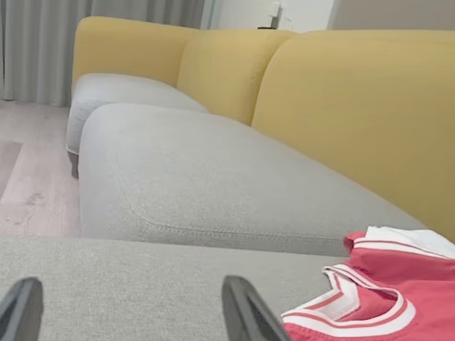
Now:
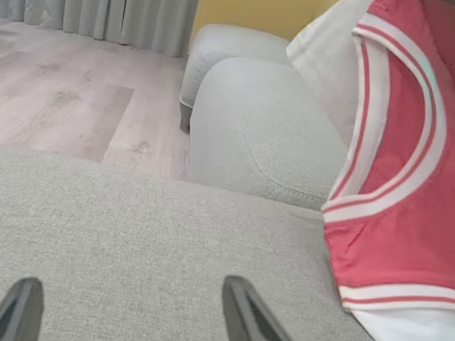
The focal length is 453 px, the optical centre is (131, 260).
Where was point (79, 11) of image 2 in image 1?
out of view
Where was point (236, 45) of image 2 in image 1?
[111, 92]
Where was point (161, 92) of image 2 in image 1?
[50, 142]
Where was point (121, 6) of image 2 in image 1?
[0, 64]
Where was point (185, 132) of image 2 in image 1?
[75, 178]
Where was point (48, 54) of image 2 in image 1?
out of view
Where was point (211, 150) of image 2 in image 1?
[92, 195]
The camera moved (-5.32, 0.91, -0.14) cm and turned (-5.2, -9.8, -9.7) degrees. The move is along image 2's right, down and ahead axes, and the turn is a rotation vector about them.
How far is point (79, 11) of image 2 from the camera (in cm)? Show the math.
Same point in image 1: out of view, so can't triangulate
Depth by eye: about 330.8 cm
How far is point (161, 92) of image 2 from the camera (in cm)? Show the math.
Same point in image 1: (50, 142)
Lens distortion: small
Without the rotation = (50, 142) rotated by (5.2, 9.8, 9.7) degrees = (152, 93)
Shift in x = 152 - 161 = -9 px, too small to triangulate
Depth by eye: about 232.2 cm
